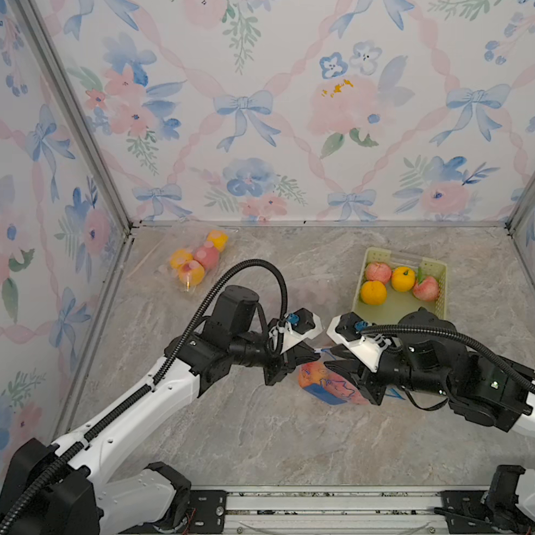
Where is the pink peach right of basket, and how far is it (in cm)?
(427, 290), 100.7 cm
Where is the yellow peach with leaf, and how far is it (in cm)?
(403, 279), 104.0 cm
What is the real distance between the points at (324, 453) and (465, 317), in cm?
49.2
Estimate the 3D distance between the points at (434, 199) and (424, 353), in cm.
79.7
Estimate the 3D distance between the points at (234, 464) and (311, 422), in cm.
17.6
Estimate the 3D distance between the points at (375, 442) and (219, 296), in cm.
48.0
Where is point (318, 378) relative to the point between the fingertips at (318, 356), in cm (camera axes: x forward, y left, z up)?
4.5, -0.2, -5.2
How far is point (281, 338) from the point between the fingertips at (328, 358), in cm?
9.5
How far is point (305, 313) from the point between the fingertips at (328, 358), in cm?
9.5
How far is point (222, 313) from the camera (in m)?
0.616
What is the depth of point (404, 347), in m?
0.518
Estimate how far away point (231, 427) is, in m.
0.853
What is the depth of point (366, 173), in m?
1.128
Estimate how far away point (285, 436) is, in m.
0.845
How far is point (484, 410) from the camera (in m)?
0.483
